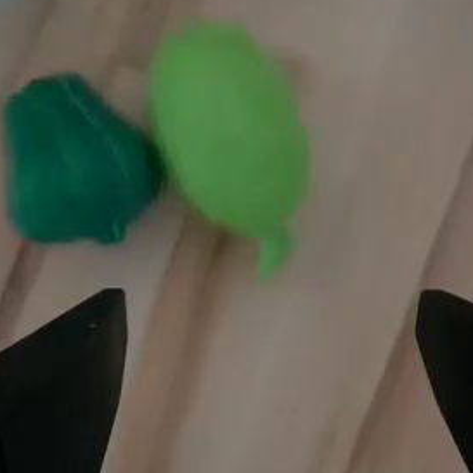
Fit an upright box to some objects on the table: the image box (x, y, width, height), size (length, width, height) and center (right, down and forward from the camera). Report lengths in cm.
dark green toy pepper: [3, 75, 162, 169], [5.3, 4.5, 3.8], [-5.3, -2.3, 18.4] cm

